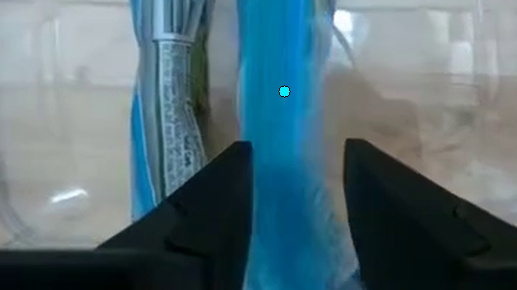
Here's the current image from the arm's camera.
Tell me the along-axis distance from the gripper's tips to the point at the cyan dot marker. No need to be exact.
Something like 2 cm.
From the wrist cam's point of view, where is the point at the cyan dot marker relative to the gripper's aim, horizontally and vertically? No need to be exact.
0 cm left and 1 cm up, roughly.
